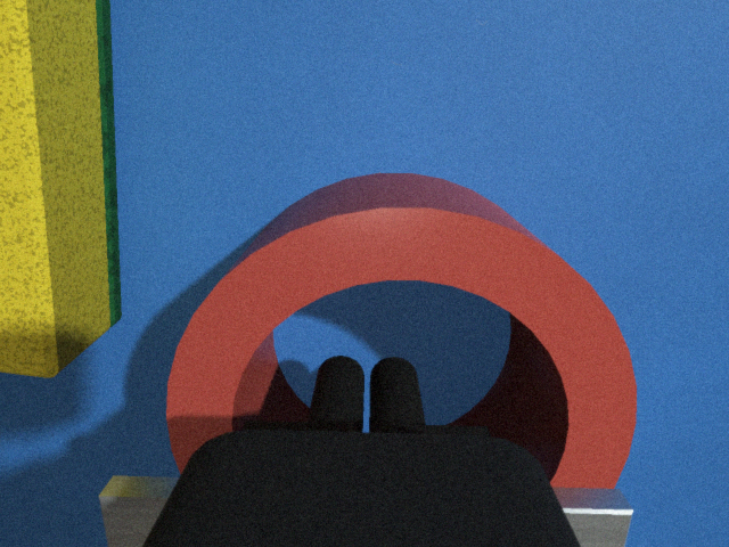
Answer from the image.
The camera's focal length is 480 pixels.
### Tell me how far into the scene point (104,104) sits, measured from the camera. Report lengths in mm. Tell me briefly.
Looking through the camera, point (104,104) is about 127 millimetres away.

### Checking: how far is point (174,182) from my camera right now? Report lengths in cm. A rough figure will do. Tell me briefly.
From the viewpoint of this photo, point (174,182) is 14 centimetres away.

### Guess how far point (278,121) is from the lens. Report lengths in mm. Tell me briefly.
The z-distance from the camera to point (278,121) is 133 millimetres.

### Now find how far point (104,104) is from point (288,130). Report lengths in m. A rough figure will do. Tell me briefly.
The vector from point (288,130) to point (104,104) has a length of 0.05 metres.

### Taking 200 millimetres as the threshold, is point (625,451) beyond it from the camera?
no

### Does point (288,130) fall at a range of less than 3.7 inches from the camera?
no

